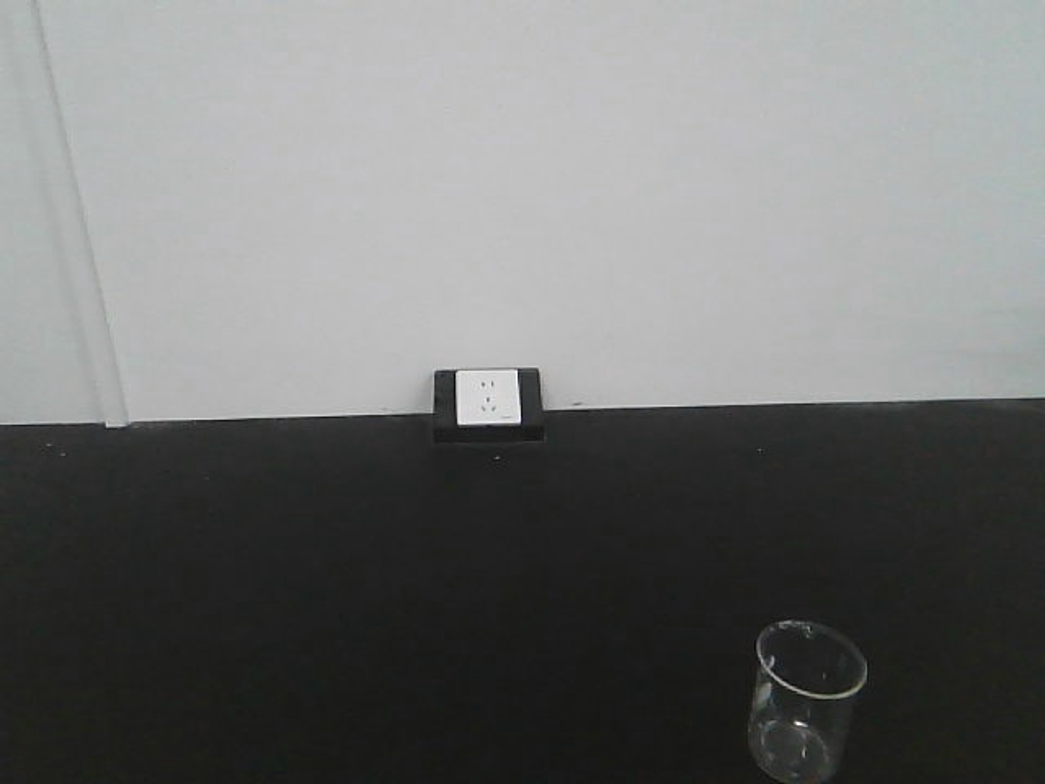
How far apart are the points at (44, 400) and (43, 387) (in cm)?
1.9
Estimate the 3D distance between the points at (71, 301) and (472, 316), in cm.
51.7
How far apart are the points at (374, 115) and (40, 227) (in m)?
0.44
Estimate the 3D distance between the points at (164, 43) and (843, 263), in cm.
88.5
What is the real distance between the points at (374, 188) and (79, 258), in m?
0.38
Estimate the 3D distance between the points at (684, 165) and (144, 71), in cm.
65.0
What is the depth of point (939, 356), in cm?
113.8
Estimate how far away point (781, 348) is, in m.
1.12
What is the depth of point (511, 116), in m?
0.97
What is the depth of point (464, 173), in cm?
99.4
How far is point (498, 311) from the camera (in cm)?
107.6
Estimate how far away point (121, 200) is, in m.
0.99
